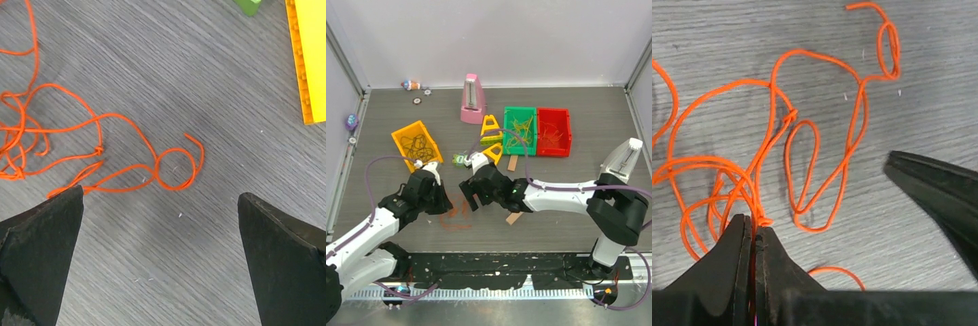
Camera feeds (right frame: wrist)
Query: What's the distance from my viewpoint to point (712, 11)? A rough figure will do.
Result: about 16 centimetres
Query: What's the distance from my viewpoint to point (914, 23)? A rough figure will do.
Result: about 22 centimetres
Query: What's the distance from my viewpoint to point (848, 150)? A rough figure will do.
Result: about 21 centimetres
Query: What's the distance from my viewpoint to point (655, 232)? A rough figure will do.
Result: about 17 centimetres
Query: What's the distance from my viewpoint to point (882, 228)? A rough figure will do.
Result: about 24 centimetres
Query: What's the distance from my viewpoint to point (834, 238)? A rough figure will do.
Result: about 22 centimetres
